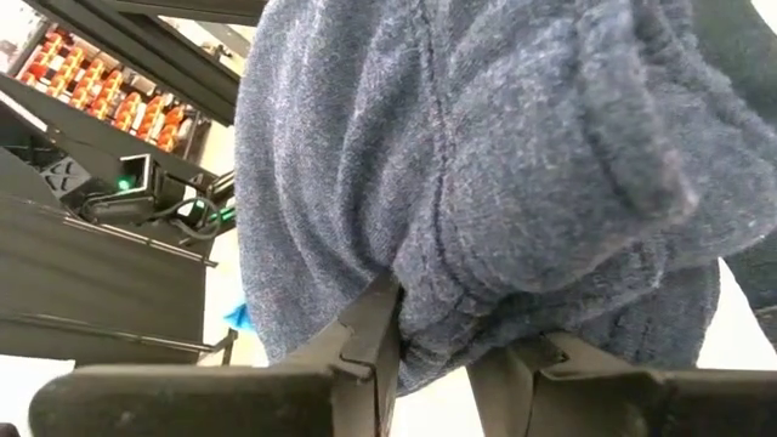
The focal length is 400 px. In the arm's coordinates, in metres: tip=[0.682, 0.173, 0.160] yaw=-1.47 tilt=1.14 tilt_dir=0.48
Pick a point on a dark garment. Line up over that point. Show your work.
Dark garment: at (508, 149)
Where the gripper would land: (427, 287)
Offset right in the image ≈ 0.041 m
Offset up in the image ≈ -0.002 m
Image right, in the arm's axes = (cos(yaw), sin(yaw)) = (cos(-1.47), sin(-1.47)) = (0.101, -0.995)
Image up, in the arm's axes = (-sin(yaw), cos(yaw)) = (0.995, 0.101)
Move = offset right × image right + offset up × image up = 0.041 × (0.101, -0.995) + (-0.002) × (0.995, 0.101) = (0.002, -0.041) m
Goal = tip + move = (0.682, 0.173) + (0.002, -0.041) = (0.684, 0.132) m
Length of the move = √(0.002² + (-0.041)²) = 0.041 m
Lined up before moving (within 0.02 m)? 0.041 ≥ 0.02, so no
